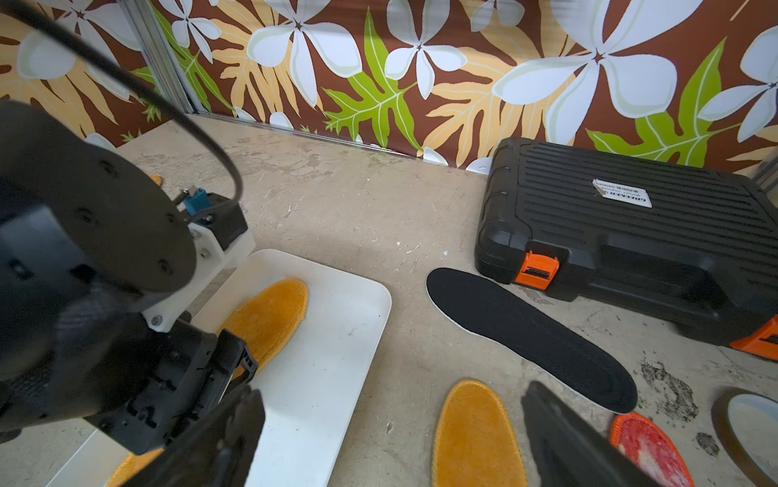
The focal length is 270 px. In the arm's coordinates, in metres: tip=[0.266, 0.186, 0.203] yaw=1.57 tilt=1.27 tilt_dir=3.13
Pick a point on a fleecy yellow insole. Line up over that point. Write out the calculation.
Fleecy yellow insole: at (476, 455)
Spot straight below the gripper: (383, 484)
Offset right in the image ≈ 0.083 m
Offset up in the image ≈ 0.019 m
Image right, in the arm's axes = (cos(yaw), sin(yaw)) = (cos(1.57), sin(1.57)) = (0.001, 1.000)
Image up, in the arm's axes = (-sin(yaw), cos(yaw)) = (-1.000, 0.001)
Move = offset right * image right + offset up * image up = 0.083 * (0.001, 1.000) + 0.019 * (-1.000, 0.001) = (-0.019, 0.083) m
New position = tip + move = (0.266, 0.186) + (-0.019, 0.083) = (0.247, 0.269) m
Distance to move = sqrt((-0.019)^2 + 0.083^2) = 0.085 m
Lined up to begin with (within 0.02 m)? 0.085 >= 0.02, so no
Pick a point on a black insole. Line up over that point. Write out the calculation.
Black insole: at (482, 307)
Spot straight below the gripper: (383, 484)
Offset right in the image ≈ 0.121 m
Offset up in the image ≈ 0.160 m
Image right, in the arm's axes = (cos(yaw), sin(yaw)) = (cos(1.57), sin(1.57)) = (0.001, 1.000)
Image up, in the arm's axes = (-sin(yaw), cos(yaw)) = (-1.000, 0.001)
Move = offset right * image right + offset up * image up = 0.121 * (0.001, 1.000) + 0.160 * (-1.000, 0.001) = (-0.160, 0.121) m
New position = tip + move = (0.266, 0.186) + (-0.160, 0.121) = (0.106, 0.307) m
Distance to move = sqrt((-0.160)^2 + 0.121^2) = 0.201 m
Lined up to begin with (within 0.02 m)? 0.201 >= 0.02, so no
